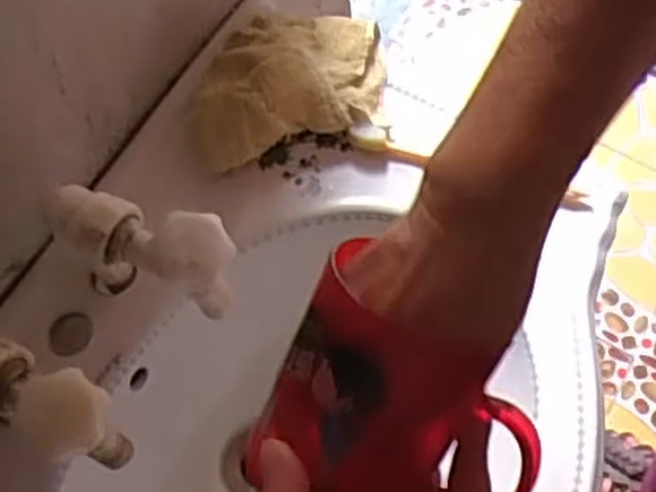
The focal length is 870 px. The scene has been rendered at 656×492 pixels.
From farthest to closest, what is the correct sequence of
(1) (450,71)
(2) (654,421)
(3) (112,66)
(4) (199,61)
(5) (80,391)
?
(1) (450,71) → (2) (654,421) → (4) (199,61) → (3) (112,66) → (5) (80,391)

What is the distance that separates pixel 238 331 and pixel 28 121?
0.208 metres

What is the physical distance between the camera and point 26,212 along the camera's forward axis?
597 mm

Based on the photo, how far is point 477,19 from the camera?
4.817 feet

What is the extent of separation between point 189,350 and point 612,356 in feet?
2.634

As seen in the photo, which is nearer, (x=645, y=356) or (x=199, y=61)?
(x=199, y=61)

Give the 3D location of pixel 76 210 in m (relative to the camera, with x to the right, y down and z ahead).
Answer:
(-0.149, -0.021, 0.532)

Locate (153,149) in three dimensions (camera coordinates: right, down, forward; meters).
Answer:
(-0.129, -0.072, 0.663)

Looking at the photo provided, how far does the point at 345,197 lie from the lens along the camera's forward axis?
0.645m

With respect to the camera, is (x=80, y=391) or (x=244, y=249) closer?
(x=80, y=391)

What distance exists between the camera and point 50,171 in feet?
1.979

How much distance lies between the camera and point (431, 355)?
32.1 cm

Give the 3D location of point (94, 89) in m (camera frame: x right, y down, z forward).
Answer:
(-0.158, -0.106, 0.608)

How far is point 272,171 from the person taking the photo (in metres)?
0.659

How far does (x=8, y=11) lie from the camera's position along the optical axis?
0.501 meters

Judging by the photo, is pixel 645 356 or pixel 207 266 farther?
pixel 645 356

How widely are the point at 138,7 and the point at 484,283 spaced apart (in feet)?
1.268

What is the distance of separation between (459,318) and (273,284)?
0.351 m

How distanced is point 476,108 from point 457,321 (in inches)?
3.10

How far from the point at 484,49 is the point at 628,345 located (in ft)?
1.857

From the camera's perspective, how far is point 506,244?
0.308m

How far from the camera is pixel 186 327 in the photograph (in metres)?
0.632

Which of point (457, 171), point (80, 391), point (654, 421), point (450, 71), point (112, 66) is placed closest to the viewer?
point (457, 171)
